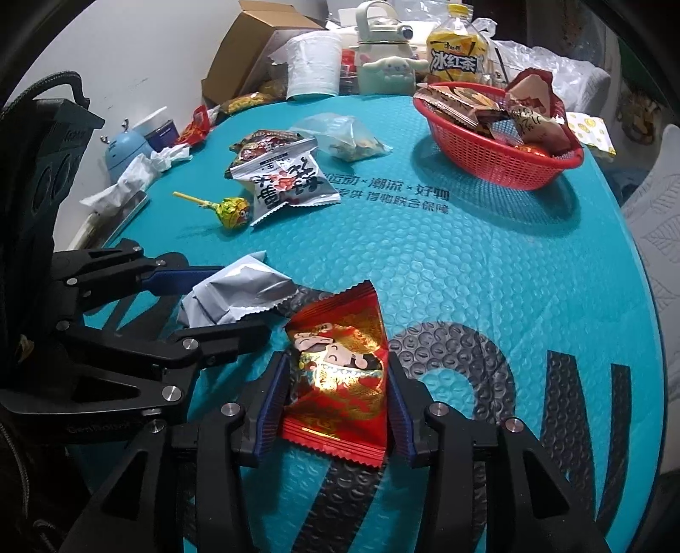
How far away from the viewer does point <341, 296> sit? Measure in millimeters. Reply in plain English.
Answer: Depth: 114 mm.
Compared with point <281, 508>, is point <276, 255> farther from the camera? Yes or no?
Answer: Yes.
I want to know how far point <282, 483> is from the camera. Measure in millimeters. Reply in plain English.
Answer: About 98 mm from the camera.
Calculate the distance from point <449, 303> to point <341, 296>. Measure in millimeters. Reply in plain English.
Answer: Around 67 mm, point to point.
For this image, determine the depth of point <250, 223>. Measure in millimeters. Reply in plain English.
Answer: Close to 204 mm.
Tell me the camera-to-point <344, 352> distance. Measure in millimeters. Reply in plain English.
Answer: Somewhere near 106 mm.
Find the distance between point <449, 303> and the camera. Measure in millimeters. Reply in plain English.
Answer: It's about 139 mm away.
